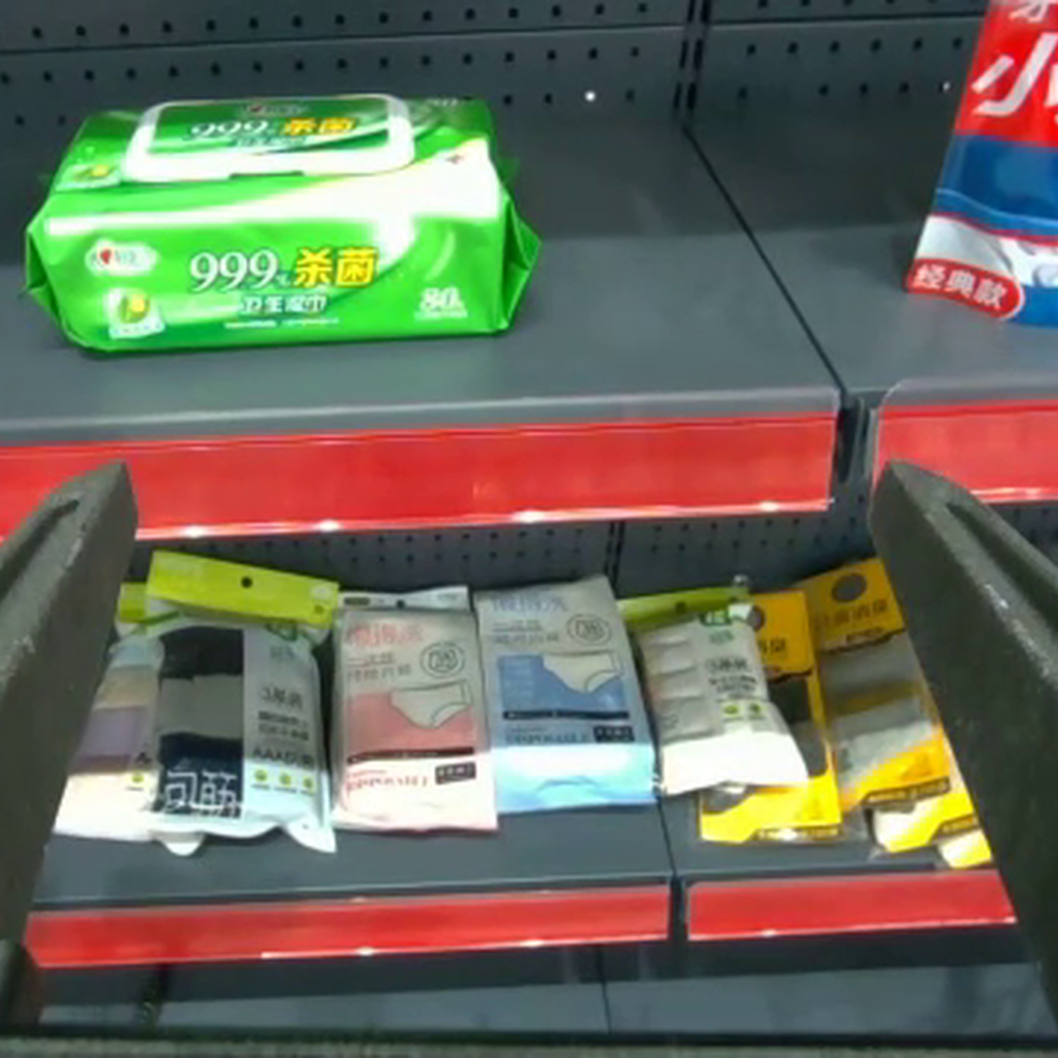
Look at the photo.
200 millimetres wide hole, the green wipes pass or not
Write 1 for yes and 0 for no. 1
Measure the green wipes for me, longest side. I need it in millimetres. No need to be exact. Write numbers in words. One hundred eighty-nine millimetres
